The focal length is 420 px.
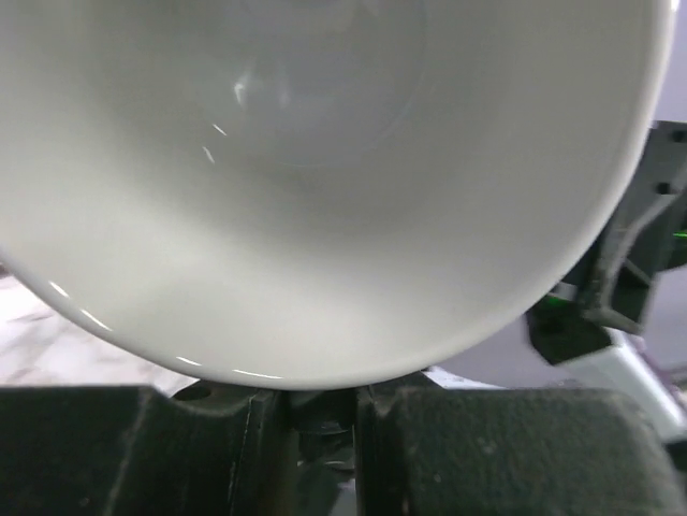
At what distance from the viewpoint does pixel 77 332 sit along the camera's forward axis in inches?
13.52

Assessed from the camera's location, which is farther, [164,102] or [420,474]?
[164,102]

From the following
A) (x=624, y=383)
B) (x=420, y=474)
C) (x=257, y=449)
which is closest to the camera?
(x=420, y=474)

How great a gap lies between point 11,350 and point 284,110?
29.5 centimetres

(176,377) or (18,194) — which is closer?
(18,194)

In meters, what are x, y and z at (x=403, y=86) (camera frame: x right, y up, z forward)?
(0.019, 0.060, 0.141)

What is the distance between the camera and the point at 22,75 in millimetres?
94

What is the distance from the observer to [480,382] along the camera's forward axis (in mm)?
769

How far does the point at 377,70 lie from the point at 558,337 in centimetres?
27.4

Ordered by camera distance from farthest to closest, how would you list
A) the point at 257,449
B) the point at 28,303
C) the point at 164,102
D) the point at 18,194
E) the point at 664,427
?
the point at 664,427 → the point at 28,303 → the point at 164,102 → the point at 18,194 → the point at 257,449

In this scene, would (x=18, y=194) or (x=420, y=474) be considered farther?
(x=18, y=194)

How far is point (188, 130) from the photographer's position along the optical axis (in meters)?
0.14

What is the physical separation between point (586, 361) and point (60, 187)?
1.276 feet

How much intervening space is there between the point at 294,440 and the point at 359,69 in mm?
127

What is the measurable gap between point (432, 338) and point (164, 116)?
0.348ft

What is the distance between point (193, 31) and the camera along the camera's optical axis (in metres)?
0.14

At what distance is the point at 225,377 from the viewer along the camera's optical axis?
78mm

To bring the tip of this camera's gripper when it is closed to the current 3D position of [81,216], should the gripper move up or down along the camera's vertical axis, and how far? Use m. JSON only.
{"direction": "up", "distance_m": 0.029}

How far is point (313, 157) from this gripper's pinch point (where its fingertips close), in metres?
0.06

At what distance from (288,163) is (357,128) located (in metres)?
0.03

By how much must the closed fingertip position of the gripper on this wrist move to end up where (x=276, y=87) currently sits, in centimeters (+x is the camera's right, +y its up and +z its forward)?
(-1.9, 8.1, 0.0)

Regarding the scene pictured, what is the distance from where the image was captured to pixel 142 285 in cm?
9.2

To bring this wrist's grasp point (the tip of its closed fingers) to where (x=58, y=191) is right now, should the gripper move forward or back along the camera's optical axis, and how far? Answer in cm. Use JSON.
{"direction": "back", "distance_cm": 5.6}

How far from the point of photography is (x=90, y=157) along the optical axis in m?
0.10

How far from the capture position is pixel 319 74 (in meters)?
0.15

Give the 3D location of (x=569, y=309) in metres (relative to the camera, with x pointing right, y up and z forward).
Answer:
(0.170, -0.035, 0.319)

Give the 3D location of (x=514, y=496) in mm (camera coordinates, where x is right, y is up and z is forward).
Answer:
(12, -17, 30)
